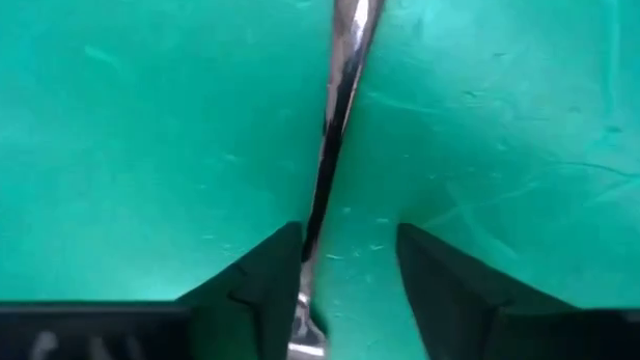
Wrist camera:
Operator: Is the shiny handle at [338, 105] at less than 8.8 in from the camera?
Robot: Yes
Operator: What depth would a depth sensor at the camera report for the surface at [609, 183]? Reply in plain English.
Robot: 3.7 in or so.
Operator: Would you say the surface at [381, 47] lies more than 7.1 in from where the camera is?
Robot: No
Operator: Is it the case that the surface at [345, 302] is closer to the camera than the surface at [533, 83]?
Robot: No
Operator: Estimate how far from the lens the surface at [413, 206] is. Reply in plain English.
Robot: Estimated at 4.0 in.
Operator: How far into the scene is the surface at [616, 223], counting from the camera? Reply in plain English.
Robot: 3.9 in or so.
Operator: Quick one: depth of the surface at [100, 283]? Reply in plain English.
Robot: The depth is 4.6 in.
